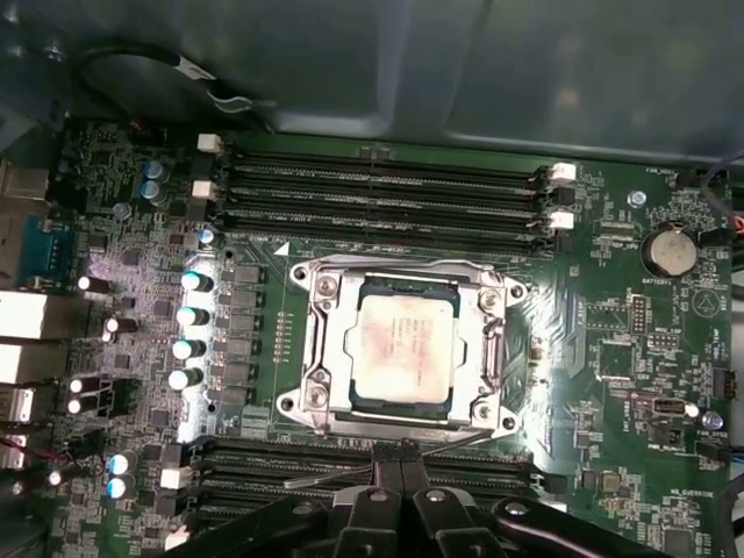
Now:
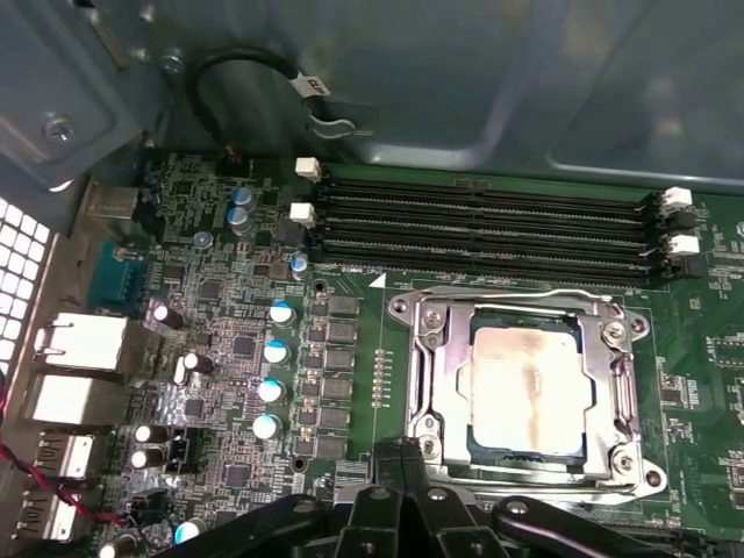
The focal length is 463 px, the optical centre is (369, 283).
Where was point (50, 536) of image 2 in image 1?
[7, 465]
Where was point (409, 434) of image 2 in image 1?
[304, 386]
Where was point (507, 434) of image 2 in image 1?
[385, 387]
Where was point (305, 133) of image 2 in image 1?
[209, 105]
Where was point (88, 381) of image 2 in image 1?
[19, 348]
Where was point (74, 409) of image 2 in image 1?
[10, 371]
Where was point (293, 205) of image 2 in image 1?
[196, 182]
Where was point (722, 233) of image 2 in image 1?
[613, 202]
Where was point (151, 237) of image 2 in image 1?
[73, 210]
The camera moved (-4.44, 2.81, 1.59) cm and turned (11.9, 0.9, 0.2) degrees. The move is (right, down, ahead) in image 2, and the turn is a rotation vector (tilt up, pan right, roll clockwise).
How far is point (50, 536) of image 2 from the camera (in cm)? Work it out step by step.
Match in image 1: (7, 465)
Lens distortion: small
With the camera's turn undone = (7, 465) rotated by (-11.9, -0.9, -0.2) degrees = (-47, 593)
Shift in x = -47 − 50 = -97 px
Pixels from centre = -47 − 369 = -416 px
Depth = (focal length × move right − pixels from centre × move ahead) ÷ shift = (463 × (-4.44) − (-416) × 1.59) ÷ (-97) = (-2055.72 − (-661.44)) ÷ (-97) = -1394.28 ÷ (-97) = 14.4 cm
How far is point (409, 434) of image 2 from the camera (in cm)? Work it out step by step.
Match in image 1: (304, 386)
Lens distortion: small
With the camera's turn undone = (304, 386) rotated by (-11.9, -0.9, -0.2) degrees = (292, 494)
Shift in x = 292 − 409 = -117 px
Pixels from centre = 292 − 369 = -77 px
Depth = (focal length × move right − pixels from centre × move ahead) ÷ shift = (463 × (-4.44) − (-77) × 1.59) ÷ (-117) = (-2055.72 − (-122.43)) ÷ (-117) = -1933.29 ÷ (-117) = 16.5 cm
